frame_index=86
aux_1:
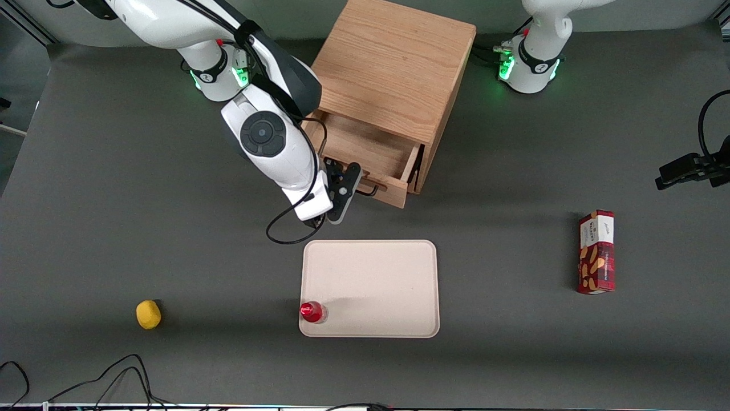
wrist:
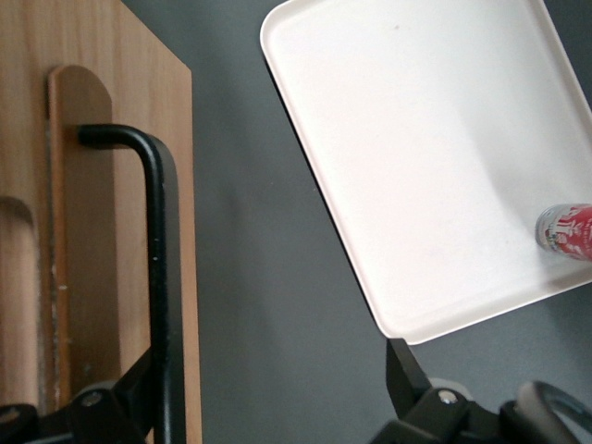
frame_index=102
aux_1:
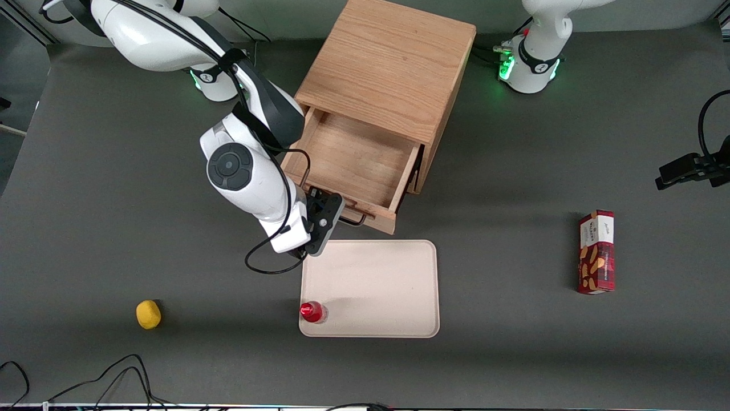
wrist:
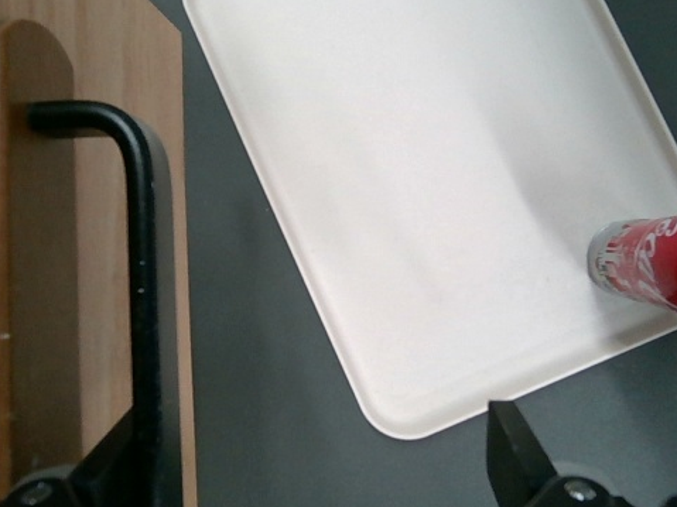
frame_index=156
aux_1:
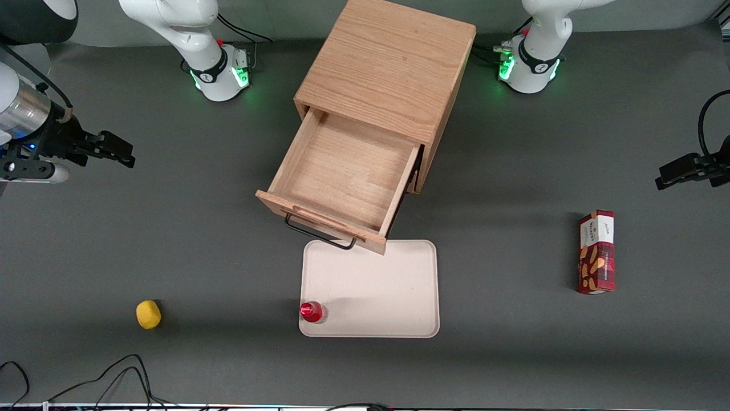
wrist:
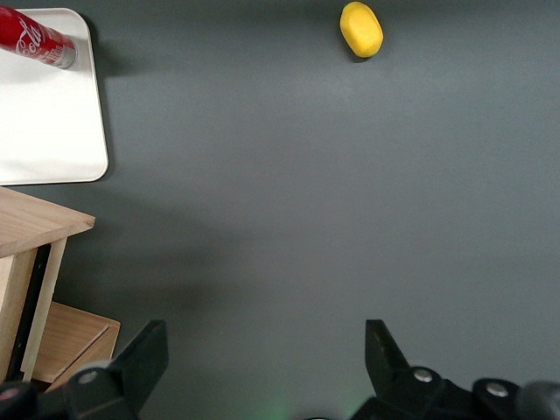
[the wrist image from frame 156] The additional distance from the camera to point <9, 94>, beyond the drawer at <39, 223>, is 22.6 cm.
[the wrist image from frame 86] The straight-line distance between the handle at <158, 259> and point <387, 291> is 30.4 cm.
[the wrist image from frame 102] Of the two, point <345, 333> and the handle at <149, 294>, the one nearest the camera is the handle at <149, 294>.
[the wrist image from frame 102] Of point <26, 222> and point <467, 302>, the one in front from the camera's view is point <26, 222>.
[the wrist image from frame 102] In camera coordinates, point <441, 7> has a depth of 38.1 cm.
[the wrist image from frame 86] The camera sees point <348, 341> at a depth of 39.1 cm.
